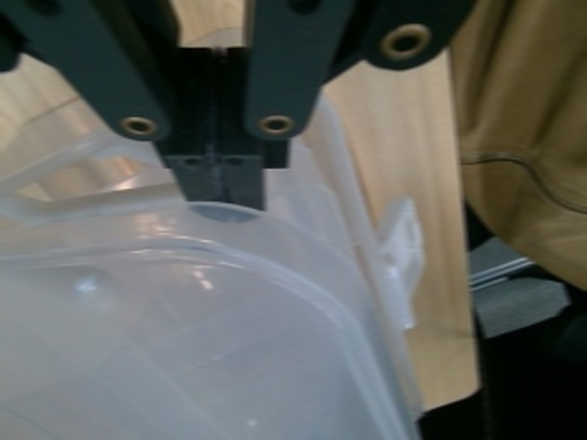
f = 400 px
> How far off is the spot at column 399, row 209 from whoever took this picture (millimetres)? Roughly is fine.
I'd estimate 252 mm.
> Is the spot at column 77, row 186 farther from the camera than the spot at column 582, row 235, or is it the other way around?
The spot at column 582, row 235, I'd say.
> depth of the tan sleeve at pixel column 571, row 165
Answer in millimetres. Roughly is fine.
Depth: 282 mm.
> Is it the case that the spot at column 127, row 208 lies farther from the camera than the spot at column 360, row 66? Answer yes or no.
no
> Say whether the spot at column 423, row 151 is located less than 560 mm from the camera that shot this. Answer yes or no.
yes
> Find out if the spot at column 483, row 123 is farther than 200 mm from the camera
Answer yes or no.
yes
